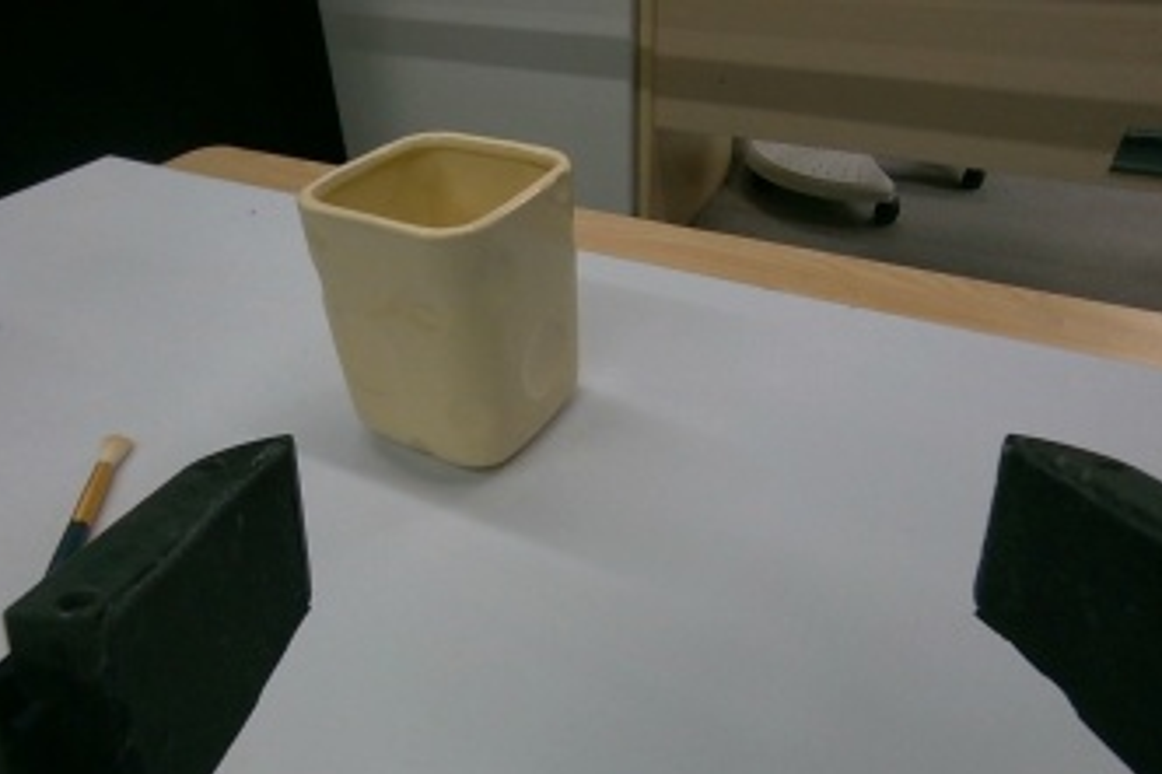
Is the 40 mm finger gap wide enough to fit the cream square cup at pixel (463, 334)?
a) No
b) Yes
a) No
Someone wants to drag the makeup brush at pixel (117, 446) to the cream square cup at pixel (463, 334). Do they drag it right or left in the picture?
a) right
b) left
a) right
